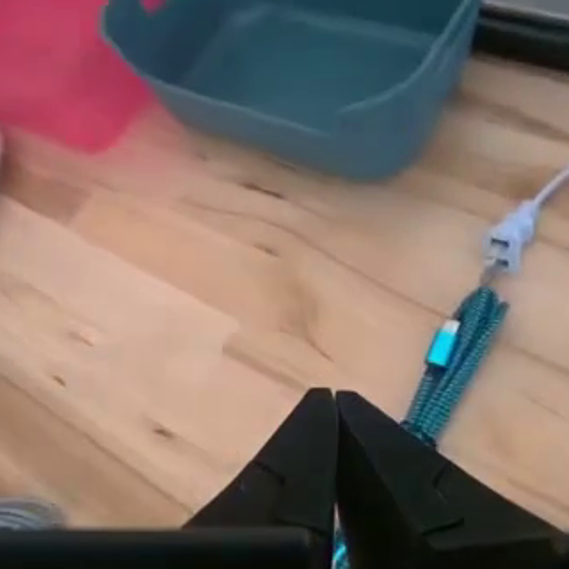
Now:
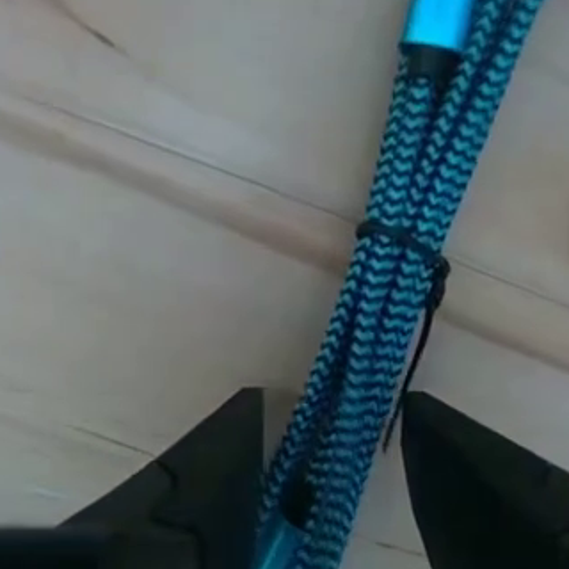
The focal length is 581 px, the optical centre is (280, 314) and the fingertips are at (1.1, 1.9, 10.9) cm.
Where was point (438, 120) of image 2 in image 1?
[435, 388]
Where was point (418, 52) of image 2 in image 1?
[431, 365]
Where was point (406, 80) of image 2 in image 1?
[425, 374]
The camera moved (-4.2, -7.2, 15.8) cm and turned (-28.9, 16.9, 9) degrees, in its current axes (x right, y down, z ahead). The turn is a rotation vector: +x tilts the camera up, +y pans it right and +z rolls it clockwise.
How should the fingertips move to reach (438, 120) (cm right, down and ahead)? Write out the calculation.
Match in image 1: (435, 388)
Lens distortion: small
With the camera's turn undone = (435, 388) rotated by (28.9, -16.9, -9) degrees = (248, 72)
Disparity in x = 248 - 438 = -190 px
Pixels from centre = 248 - 280 = -32 px
Depth = (focal length * move right - pixels from centre * move ahead) / disparity = (581 * (-4.2) - (-32) * 15.8) / (-190) = (-2440.2 - (-505.6)) / (-190) = -1934.6 / (-190) = 10.2 cm
Right of the camera = (x - centre x) * depth / focal length = (438 - 280) * 10.2 / 581 = 2.8 cm
Down from the camera = (y - centre y) * depth / focal length = (120 - 314) * 10.2 / 581 = -3.4 cm
From the fingertips = (right, down, depth) - fingertips = (2.8, -3.4, 10.2) - (1.1, 1.9, 10.9) = (1.7, -5.3, -0.7) cm
Would the fingertips close on that exact spot? no
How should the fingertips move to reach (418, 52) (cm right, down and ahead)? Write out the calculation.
Match in image 1: (431, 365)
Lens distortion: small
With the camera's turn undone = (431, 365) rotated by (28.9, -16.9, -9) degrees = (241, 46)
Disparity in x = 241 - 418 = -177 px
Pixels from centre = 241 - 280 = -39 px
Depth = (focal length * move right - pixels from centre * move ahead) / disparity = (581 * (-4.2) - (-39) * 15.8) / (-177) = (-2440.2 - (-616.2)) / (-177) = -1824 / (-177) = 10.3 cm
Right of the camera = (x - centre x) * depth / focal length = (418 - 280) * 10.3 / 581 = 2.4 cm
Down from the camera = (y - centre y) * depth / focal length = (52 - 314) * 10.3 / 581 = -4.6 cm
From the fingertips = (right, down, depth) - fingertips = (2.4, -4.6, 10.3) - (1.1, 1.9, 10.9) = (1.3, -6.5, -0.6) cm
Would the fingertips close on that exact spot? no
